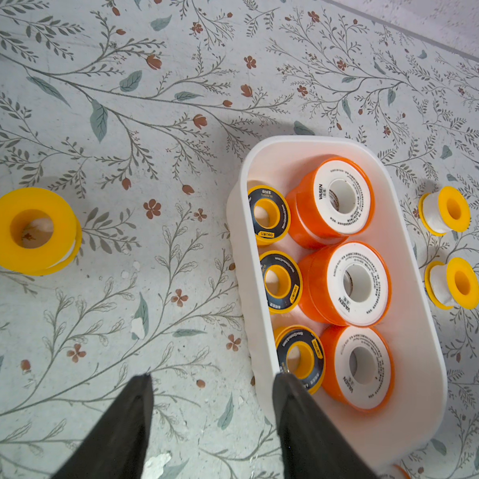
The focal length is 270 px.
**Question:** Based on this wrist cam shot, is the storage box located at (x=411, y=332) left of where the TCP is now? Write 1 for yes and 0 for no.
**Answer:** 0

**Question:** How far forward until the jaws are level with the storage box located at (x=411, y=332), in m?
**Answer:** Something like 0.125m.

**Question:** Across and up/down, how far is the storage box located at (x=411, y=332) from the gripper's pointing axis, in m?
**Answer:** You'd move 0.180m right and 0.101m down.

